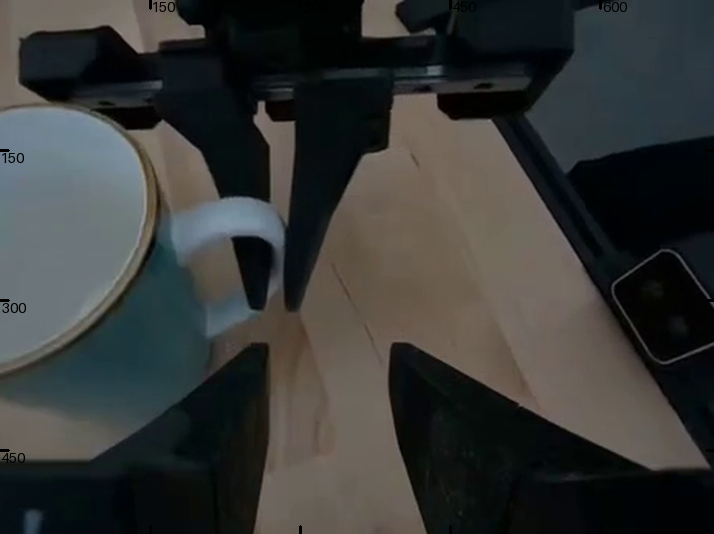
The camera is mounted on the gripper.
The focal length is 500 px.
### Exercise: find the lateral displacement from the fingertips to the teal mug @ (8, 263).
3.4 inches left

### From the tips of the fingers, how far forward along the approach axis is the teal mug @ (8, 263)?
1.3 inches

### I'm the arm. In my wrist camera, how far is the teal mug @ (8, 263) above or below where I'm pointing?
0.6 inches up

